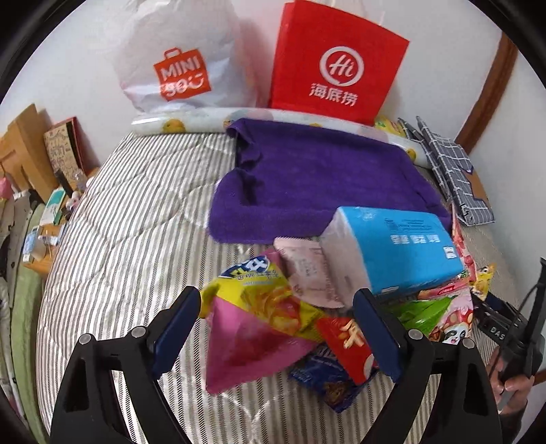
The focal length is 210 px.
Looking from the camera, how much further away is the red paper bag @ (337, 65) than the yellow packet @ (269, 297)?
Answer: Estimated 0.153 m.
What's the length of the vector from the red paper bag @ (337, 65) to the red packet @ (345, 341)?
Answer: Around 0.416 m.
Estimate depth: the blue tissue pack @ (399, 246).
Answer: 0.163 m, roughly.
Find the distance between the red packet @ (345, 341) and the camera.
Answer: I'd say 0.122 m.
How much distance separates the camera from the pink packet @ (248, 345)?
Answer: The camera is 0.108 m from the pink packet @ (248, 345).
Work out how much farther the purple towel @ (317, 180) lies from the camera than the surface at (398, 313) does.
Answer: Estimated 0.140 m.
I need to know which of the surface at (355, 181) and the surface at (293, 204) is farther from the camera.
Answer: That's the surface at (355, 181).
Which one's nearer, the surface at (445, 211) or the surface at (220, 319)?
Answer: Closer: the surface at (220, 319)
